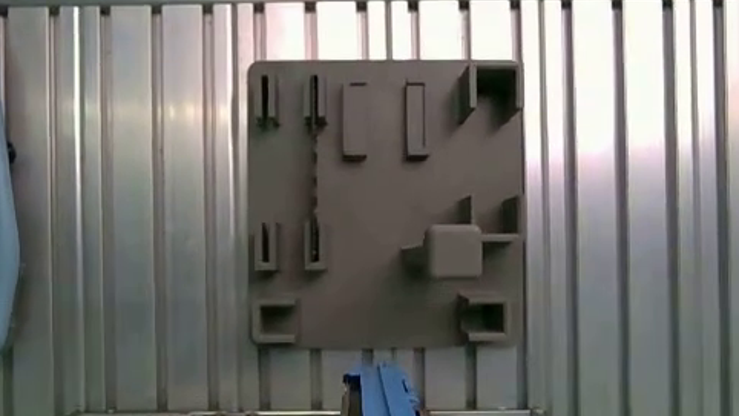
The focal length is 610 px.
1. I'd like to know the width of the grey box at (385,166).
Just about 20.0 centimeters.
